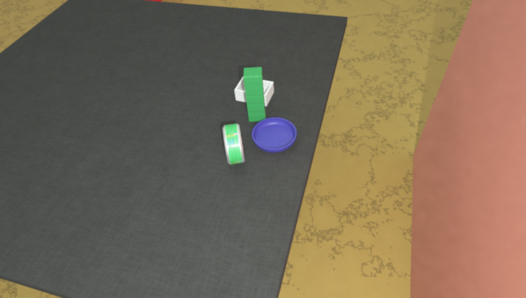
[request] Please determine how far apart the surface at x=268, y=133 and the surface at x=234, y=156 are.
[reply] 0.13 meters
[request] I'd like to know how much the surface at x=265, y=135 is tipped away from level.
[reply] 0°
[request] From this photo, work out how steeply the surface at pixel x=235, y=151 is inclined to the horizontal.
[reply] 65°
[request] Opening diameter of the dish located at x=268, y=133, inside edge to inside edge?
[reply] 0.09 meters
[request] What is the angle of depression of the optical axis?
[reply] 49°
